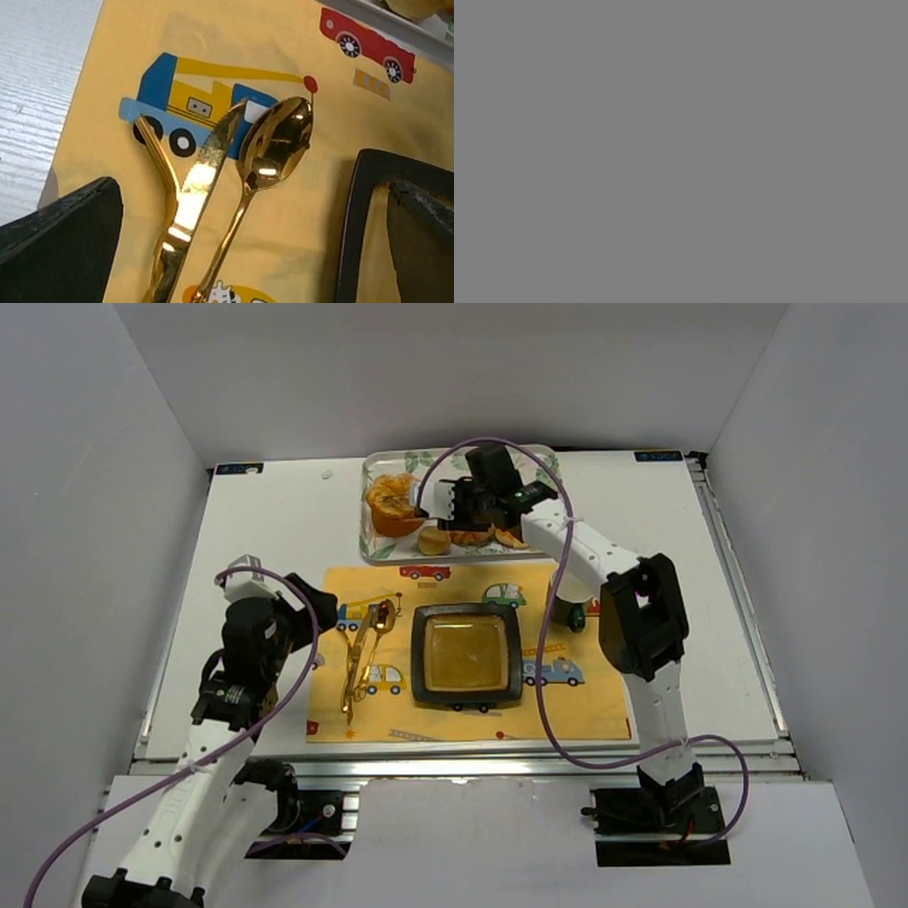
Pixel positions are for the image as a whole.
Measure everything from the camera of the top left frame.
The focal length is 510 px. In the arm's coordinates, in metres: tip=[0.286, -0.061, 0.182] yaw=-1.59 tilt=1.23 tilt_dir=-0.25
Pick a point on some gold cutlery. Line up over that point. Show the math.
Gold cutlery: pixel (270, 142)
Where the gripper would land: (102, 232)
Error right in the image ≈ 0.094 m
Error up in the image ≈ 0.060 m
Image right, in the arm's axes = (cos(yaw), sin(yaw)) = (cos(-1.59), sin(-1.59)) = (-0.019, -1.000)
Image up, in the arm's axes = (-sin(yaw), cos(yaw)) = (1.000, -0.019)
Move = error right · image right + error up · image up = 0.094 · (-0.019, -1.000) + 0.060 · (1.000, -0.019) = (0.058, -0.095) m
Goal = tip + move = (0.286, -0.061) + (0.058, -0.095) = (0.344, -0.156) m
Distance to move = √(0.058² + (-0.095)²) = 0.111 m
Lined up before the move (within 0.02 m)? 0.111 ≥ 0.02, so no
